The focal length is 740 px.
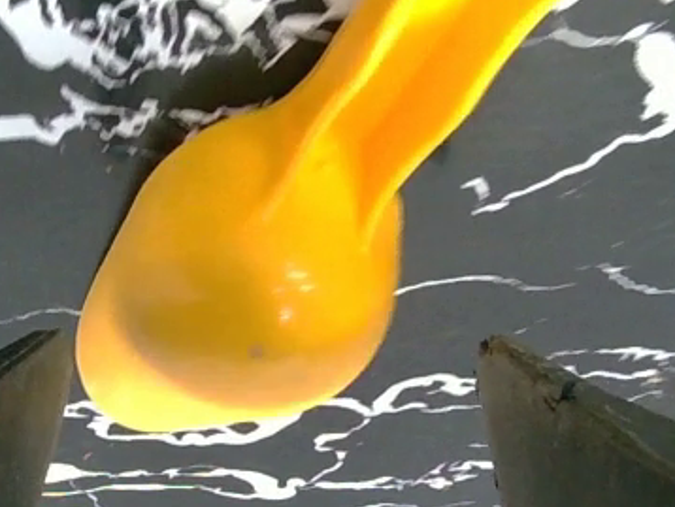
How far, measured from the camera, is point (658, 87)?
0.150 m

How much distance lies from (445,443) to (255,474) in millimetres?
66

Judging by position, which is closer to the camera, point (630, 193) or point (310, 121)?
point (310, 121)

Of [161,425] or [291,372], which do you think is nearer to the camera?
[291,372]

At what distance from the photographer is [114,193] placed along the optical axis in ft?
0.533

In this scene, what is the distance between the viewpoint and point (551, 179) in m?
0.166

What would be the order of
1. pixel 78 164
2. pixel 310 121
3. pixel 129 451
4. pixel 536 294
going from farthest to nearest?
pixel 129 451 → pixel 536 294 → pixel 78 164 → pixel 310 121

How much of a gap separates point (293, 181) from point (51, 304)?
9.1 centimetres

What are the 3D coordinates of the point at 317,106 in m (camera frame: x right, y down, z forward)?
(-0.004, -0.025, 0.127)

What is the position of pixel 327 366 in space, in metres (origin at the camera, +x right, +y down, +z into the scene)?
(-0.002, 0.022, 0.144)

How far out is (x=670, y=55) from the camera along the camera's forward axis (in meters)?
0.145

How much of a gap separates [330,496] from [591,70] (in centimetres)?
18.0

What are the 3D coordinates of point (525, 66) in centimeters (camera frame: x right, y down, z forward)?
(3.6, -3.6, 14.5)

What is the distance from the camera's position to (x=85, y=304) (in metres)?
0.186

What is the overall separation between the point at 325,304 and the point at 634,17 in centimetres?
7.8

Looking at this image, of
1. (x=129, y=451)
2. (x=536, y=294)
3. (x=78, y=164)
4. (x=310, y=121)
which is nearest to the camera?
(x=310, y=121)

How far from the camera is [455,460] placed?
9.92 inches

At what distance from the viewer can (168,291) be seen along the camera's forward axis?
138mm

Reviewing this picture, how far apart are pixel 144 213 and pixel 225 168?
0.022m

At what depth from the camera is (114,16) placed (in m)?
0.133

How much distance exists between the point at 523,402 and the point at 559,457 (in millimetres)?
17

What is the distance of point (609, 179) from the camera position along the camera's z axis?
167 mm

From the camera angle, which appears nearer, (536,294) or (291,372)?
(291,372)
